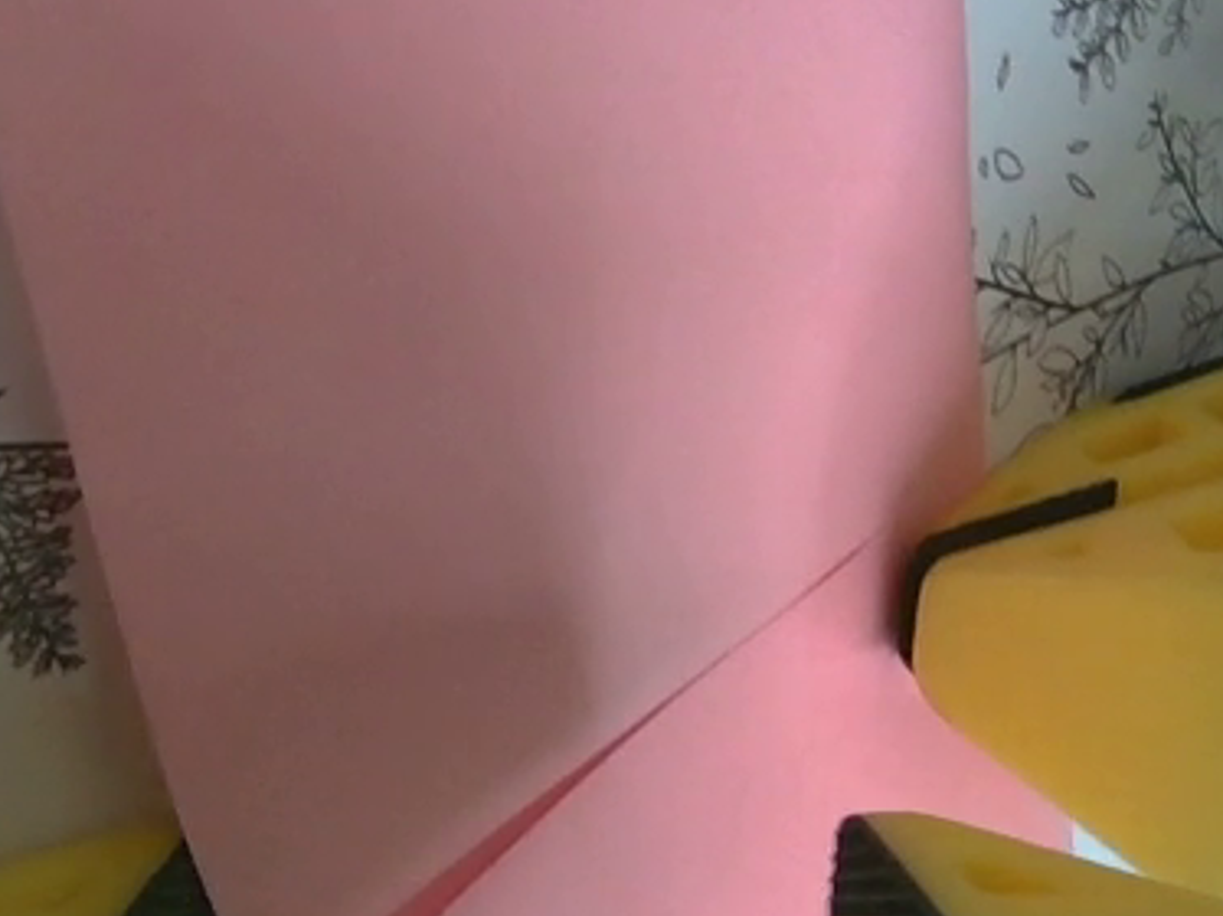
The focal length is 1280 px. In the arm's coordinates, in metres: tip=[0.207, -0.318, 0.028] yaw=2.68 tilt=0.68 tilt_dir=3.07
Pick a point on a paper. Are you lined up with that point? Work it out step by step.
Paper: pixel (462, 1)
Where the gripper would land if lowered straight down: (448, 810)
Error right in the image ~ 0.004 m
Error up in the image ~ 0.062 m
Image right, in the arm's axes = (cos(yaw), sin(yaw)) = (cos(2.68), sin(2.68)) = (-0.895, 0.445)
Image up, in the arm's axes = (-sin(yaw), cos(yaw)) = (-0.445, -0.895)
Move = error right * image right + error up * image up = 0.004 * (-0.895, 0.445) + 0.062 * (-0.445, -0.895) = (-0.031, -0.054) m
New position = tip + move = (0.207, -0.318) + (-0.031, -0.054) = (0.176, -0.372) m
Distance to move = sqrt((-0.031)**2 + (-0.054)**2) = 0.062 m
Lined up (within 0.02 m)? 0.062 >= 0.02, so no
